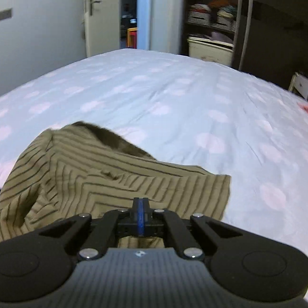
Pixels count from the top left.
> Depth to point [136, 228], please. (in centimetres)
9.0 cm
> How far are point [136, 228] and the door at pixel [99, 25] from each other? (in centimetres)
220.1 cm
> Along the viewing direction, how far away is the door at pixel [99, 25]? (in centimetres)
157.5 cm
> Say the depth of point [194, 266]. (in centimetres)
4.7 cm
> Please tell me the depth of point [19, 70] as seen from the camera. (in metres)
1.126 m
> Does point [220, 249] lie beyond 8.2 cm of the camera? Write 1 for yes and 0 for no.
0
